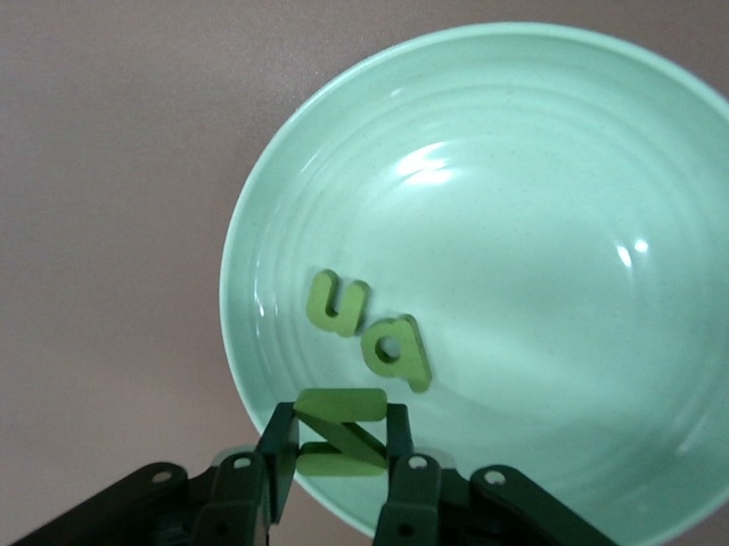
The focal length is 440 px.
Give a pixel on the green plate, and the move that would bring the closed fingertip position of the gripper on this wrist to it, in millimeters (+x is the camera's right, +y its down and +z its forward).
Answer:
(535,171), offset (72, -102, -2)

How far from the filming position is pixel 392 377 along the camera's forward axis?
0.183 meters

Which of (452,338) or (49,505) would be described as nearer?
(452,338)

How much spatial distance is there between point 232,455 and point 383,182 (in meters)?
0.111

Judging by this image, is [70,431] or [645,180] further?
[70,431]

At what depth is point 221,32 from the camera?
0.599 ft

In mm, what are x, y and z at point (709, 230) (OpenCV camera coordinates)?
(115, -16, 147)

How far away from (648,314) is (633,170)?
53 mm

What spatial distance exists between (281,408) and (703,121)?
0.162 metres

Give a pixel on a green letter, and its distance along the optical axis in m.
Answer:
(343, 405), 0.150 m

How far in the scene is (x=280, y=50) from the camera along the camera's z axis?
179 mm

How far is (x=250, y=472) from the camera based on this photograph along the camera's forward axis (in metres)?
0.112

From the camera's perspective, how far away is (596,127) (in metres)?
0.152

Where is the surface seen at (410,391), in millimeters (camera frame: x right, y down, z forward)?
(18, 49, 190)

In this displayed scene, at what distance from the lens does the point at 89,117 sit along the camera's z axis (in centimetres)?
20.4

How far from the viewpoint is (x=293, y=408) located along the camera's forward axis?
0.502 feet

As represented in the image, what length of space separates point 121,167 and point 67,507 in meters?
0.204

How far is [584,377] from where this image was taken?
173 mm

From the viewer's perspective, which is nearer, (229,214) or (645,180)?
(645,180)
